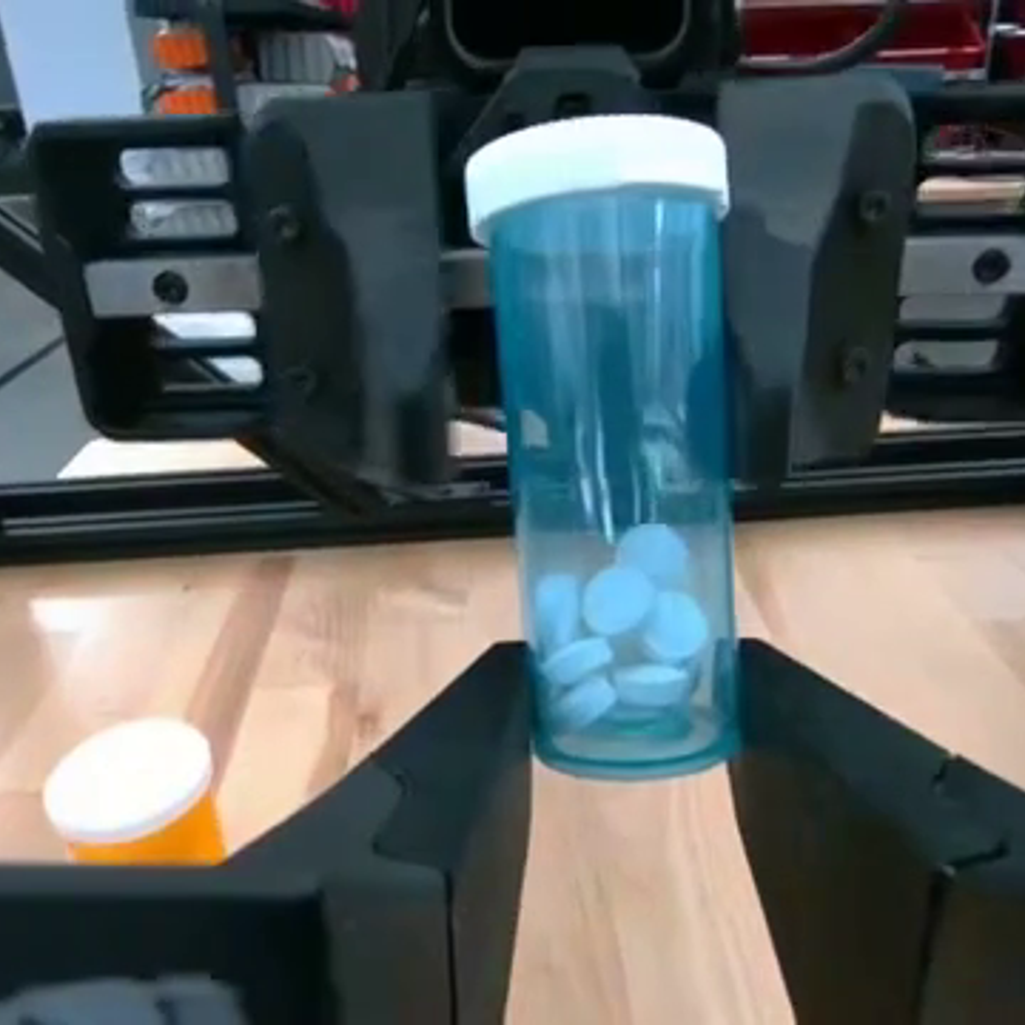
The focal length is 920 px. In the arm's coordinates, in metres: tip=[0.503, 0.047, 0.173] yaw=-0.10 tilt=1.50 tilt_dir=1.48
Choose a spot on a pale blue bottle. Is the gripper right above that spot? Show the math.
Pale blue bottle: pixel (610, 454)
Going straight down, the gripper lands at: (621, 673)
Error right in the image ≈ -0.001 m
Error up in the image ≈ -0.007 m (measured in the arm's xy plane; from this camera angle, the point appears above the landing spot)
Image right, in the arm's axes = (cos(yaw), sin(yaw)) = (cos(-0.10), sin(-0.10)) = (0.995, -0.100)
Image up, in the arm's axes = (-sin(yaw), cos(yaw)) = (0.100, 0.995)
Move = error right × image right + error up × image up = -0.001 × (0.995, -0.100) + (-0.007) × (0.100, 0.995) = (-0.002, -0.007) m
Goal = tip + move = (0.503, 0.047) + (-0.002, -0.007) = (0.501, 0.040) m
Distance to move = √((-0.002)² + (-0.007)²) = 0.007 m
Lined up (within 0.02 m)? 0.007 < 0.02, so yes
